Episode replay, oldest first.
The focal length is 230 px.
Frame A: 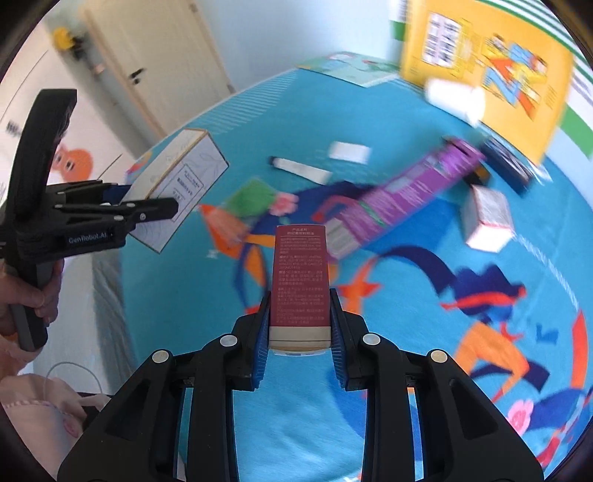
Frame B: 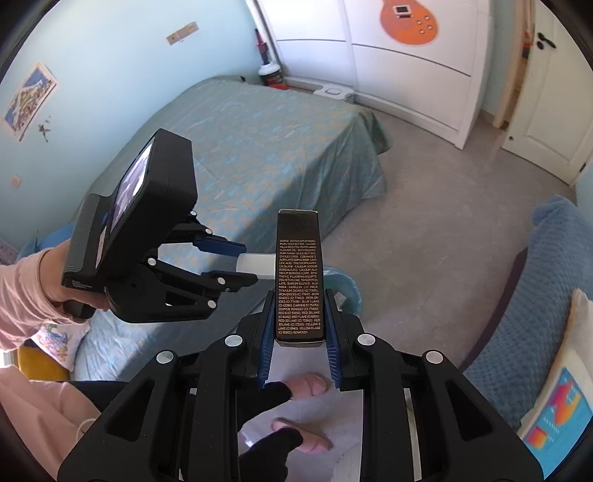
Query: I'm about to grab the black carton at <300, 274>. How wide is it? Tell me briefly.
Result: About 2.4 centimetres across.
